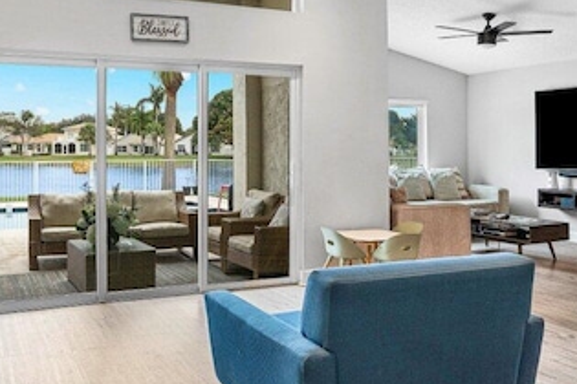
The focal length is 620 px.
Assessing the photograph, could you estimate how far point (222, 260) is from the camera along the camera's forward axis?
5544mm

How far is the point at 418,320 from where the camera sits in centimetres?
199

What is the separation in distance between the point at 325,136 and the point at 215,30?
55.3 inches

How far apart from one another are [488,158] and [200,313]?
7060mm

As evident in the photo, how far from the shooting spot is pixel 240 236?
5.60 meters

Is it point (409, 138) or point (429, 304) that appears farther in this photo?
point (409, 138)

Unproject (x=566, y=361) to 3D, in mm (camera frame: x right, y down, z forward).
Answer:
(1599, 979, 3858)

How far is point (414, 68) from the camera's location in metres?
10.2

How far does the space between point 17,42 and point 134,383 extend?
278cm

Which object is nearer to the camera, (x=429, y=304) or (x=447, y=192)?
(x=429, y=304)

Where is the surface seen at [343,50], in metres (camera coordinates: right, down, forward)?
(0.50, -1.33, 5.85)

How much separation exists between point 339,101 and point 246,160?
1059 millimetres

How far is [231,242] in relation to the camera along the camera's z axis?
5.58 metres

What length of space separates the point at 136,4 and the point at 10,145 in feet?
5.01

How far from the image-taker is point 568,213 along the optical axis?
9126 mm

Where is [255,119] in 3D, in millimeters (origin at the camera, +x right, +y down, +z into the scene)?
(-309, -658, 5592)

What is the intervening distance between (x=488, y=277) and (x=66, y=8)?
3900 millimetres

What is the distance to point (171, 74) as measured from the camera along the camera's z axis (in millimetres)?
5203

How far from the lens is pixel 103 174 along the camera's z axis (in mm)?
4945

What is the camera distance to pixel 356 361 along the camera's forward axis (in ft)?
6.33

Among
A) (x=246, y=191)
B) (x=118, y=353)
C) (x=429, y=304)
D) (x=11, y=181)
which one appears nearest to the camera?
(x=429, y=304)

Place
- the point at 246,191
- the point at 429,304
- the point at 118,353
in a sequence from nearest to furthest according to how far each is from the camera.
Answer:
the point at 429,304
the point at 118,353
the point at 246,191

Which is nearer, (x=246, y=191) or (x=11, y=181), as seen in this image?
(x=11, y=181)
